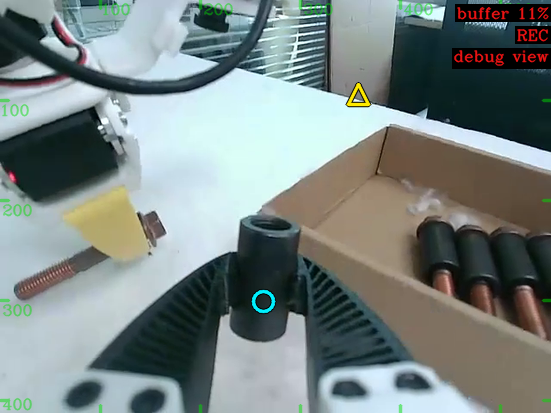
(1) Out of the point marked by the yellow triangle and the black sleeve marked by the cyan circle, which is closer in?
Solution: black sleeve marked by the cyan circle
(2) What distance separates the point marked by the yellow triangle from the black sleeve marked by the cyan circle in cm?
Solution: 161.8
